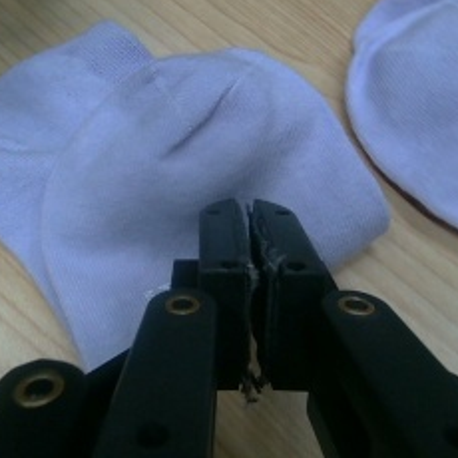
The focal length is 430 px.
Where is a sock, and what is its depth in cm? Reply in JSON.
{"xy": [40, 178], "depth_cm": 12.0}
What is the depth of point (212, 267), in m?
0.07
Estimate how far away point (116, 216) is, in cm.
11.0
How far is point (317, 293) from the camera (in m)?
0.07
